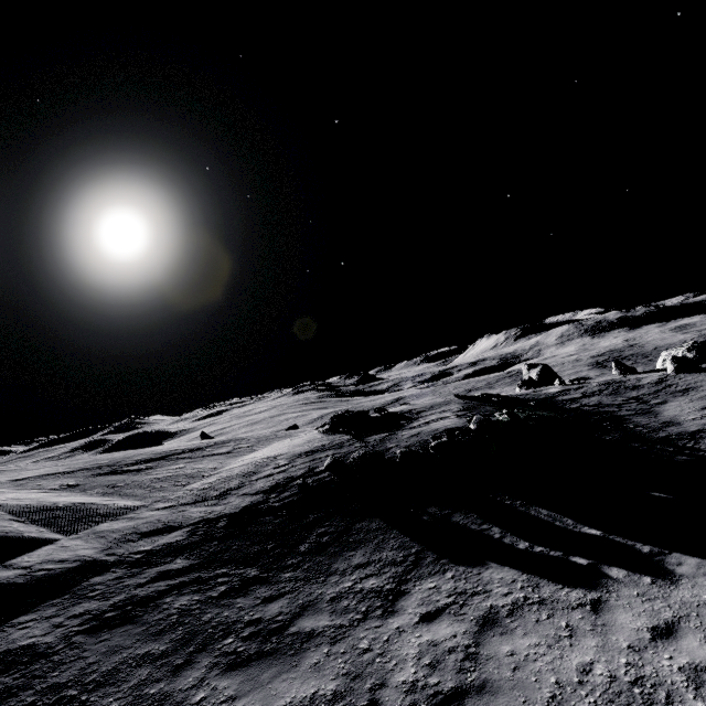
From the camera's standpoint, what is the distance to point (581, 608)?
23.1ft

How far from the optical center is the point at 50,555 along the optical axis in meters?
12.4

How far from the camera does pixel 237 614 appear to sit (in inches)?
342

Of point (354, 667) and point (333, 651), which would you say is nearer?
point (354, 667)

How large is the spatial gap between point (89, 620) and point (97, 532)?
651cm

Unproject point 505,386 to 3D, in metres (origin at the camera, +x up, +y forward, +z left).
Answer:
(-6.77, 71.06, -30.76)

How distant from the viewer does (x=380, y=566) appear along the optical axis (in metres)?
9.74

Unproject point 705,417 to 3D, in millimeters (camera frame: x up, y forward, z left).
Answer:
(-2906, 15898, -15874)

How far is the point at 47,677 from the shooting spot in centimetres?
726

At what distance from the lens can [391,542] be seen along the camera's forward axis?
10.7 meters

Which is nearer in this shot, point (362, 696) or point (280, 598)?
point (362, 696)

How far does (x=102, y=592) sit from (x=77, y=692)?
149 inches

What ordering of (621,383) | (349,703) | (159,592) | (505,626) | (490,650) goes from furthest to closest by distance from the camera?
(621,383), (159,592), (505,626), (490,650), (349,703)

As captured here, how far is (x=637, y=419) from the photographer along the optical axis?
56.3ft

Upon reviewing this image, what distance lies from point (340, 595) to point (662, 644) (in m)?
6.35

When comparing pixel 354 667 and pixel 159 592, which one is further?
pixel 159 592

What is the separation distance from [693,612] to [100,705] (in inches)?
434

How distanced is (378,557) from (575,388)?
939 inches

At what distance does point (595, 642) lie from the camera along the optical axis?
20.4 ft

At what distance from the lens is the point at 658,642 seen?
5977mm

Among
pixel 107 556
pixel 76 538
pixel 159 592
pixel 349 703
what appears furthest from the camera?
pixel 76 538

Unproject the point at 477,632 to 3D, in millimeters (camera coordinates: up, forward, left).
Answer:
(-5502, 6945, -2442)

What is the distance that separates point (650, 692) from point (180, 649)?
8.69 metres
